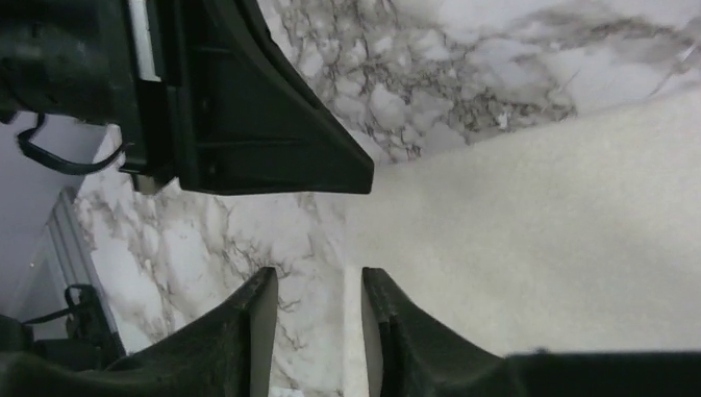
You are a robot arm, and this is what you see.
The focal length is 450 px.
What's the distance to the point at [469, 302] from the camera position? I'd estimate 23.4 centimetres.
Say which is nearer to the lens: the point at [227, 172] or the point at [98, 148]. The point at [227, 172] is nearer.
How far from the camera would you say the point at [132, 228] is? Its depth is about 50.6 centimetres.
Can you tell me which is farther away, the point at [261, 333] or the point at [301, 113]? the point at [301, 113]
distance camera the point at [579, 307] Maybe 20.4 centimetres.
